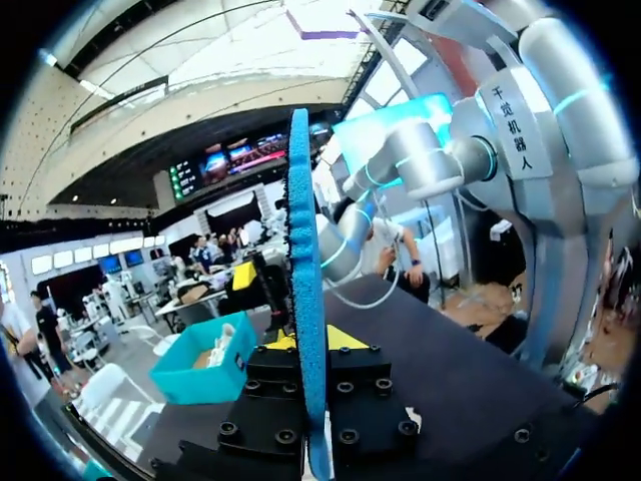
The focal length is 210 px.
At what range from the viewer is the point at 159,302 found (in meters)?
4.042

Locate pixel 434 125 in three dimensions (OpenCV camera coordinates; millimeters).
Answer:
(905, -936, 1285)

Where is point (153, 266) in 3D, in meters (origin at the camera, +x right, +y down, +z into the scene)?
(-5.044, 0.632, 5.038)

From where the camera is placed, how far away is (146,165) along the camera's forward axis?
463.9 cm

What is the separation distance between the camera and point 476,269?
5.279ft

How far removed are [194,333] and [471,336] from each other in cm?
101.2

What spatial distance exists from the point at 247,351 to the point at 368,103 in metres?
4.468

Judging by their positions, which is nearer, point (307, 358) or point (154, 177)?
point (307, 358)

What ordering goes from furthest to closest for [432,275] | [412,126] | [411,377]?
[432,275] > [411,377] > [412,126]

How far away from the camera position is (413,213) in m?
2.585

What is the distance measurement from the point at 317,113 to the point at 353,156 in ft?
17.981

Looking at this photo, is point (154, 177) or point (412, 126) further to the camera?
point (154, 177)

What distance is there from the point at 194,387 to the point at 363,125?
6.162ft

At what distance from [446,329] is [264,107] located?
6075 mm

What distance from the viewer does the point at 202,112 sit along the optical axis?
401.7cm

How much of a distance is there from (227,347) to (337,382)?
58.2 centimetres

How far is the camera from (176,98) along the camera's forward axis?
3402mm

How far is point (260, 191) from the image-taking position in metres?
6.402

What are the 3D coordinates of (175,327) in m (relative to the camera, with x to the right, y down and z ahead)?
(-1.856, 1.063, 2.152)

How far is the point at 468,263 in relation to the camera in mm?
1604

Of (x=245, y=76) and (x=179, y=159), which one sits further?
(x=179, y=159)

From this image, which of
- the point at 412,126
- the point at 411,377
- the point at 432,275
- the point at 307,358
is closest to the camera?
the point at 307,358

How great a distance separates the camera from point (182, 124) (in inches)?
154.53
